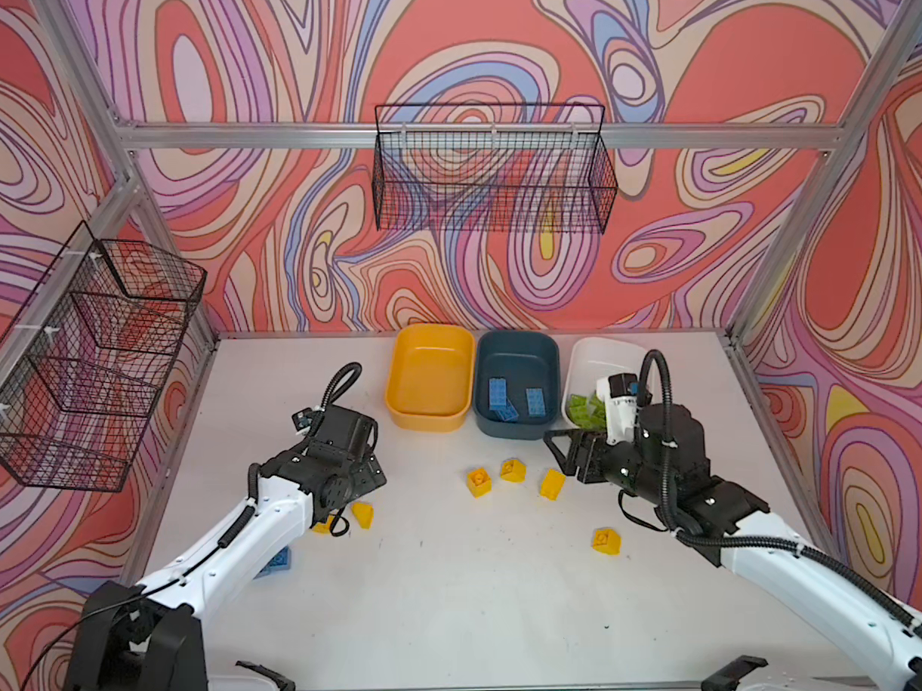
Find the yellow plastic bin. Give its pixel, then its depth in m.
(429, 389), 1.129 m
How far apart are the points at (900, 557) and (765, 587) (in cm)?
47.8
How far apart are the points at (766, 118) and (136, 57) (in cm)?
102.4
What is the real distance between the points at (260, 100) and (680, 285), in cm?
90.0
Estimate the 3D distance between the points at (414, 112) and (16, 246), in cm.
61.6
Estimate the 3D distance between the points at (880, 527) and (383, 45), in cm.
108.0
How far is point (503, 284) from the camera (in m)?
1.201
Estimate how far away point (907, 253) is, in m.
0.816
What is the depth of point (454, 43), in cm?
85.1
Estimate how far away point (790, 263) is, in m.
1.111
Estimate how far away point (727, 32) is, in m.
0.839
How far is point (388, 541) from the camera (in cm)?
92.7
